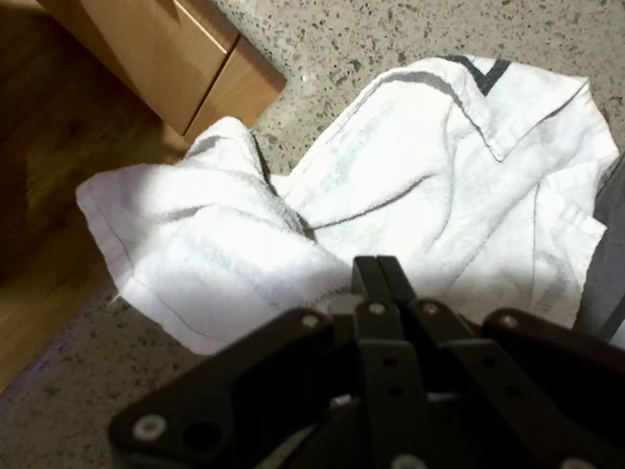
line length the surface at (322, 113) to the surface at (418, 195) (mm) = 97
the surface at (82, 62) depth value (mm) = 1116
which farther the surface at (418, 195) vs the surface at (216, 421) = surface at (418, 195)
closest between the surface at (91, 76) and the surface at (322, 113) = surface at (322, 113)
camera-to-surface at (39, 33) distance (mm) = 1081
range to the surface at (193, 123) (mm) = 908
